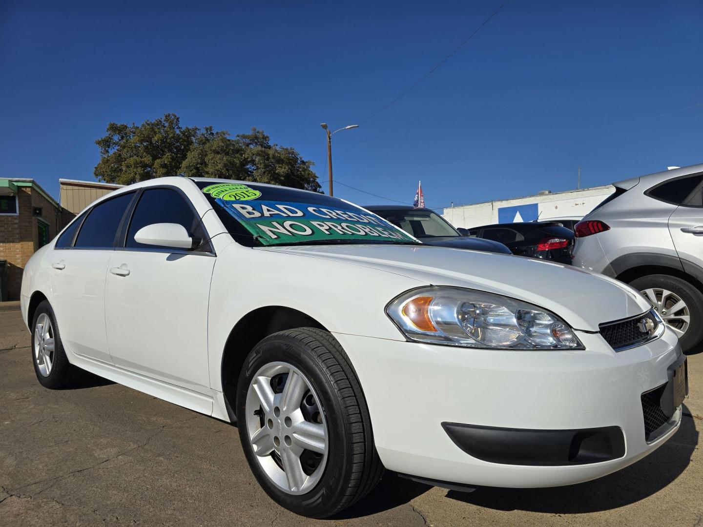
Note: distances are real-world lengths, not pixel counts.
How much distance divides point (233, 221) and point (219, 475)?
1232 mm

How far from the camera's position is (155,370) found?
266 centimetres

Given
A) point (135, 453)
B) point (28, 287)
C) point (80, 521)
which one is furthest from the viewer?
point (28, 287)

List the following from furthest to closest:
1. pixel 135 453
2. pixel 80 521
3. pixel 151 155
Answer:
pixel 151 155 > pixel 135 453 > pixel 80 521

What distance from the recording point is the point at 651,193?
171 inches

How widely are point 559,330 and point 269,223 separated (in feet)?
4.99

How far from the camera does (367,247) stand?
8.21ft

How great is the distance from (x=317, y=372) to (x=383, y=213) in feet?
15.9

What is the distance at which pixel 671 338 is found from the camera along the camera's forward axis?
6.95 ft

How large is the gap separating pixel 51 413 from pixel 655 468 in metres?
3.52

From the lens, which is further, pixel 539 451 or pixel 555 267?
pixel 555 267

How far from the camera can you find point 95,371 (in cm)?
324

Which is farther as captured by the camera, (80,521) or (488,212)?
(488,212)

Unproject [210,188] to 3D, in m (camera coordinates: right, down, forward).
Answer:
(-0.80, -0.43, 2.85)

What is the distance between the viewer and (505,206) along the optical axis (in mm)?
34375

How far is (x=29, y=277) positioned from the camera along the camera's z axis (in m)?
4.18

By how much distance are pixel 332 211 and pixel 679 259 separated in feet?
9.59

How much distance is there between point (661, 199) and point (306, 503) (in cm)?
395

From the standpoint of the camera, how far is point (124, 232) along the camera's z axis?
313 cm

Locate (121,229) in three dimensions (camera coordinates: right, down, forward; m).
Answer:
(-1.47, -0.22, 3.19)

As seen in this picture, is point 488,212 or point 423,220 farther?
point 488,212

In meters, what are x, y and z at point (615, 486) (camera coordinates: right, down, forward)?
(1.16, 0.98, 2.19)

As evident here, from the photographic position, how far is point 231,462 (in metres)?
2.50
